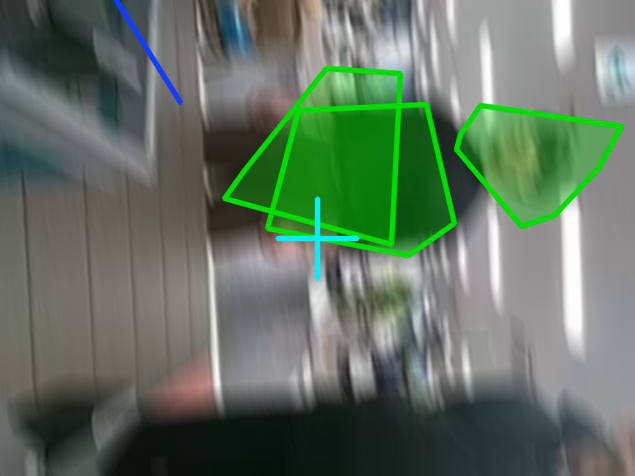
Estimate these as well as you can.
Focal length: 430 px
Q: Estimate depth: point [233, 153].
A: 1.40 metres
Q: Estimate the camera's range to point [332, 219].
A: 1.40 metres
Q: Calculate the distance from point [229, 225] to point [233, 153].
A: 0.23 metres
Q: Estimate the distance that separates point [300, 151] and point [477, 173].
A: 0.57 metres
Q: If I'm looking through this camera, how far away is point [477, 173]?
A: 1.36 metres
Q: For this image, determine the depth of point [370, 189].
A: 1.35 metres
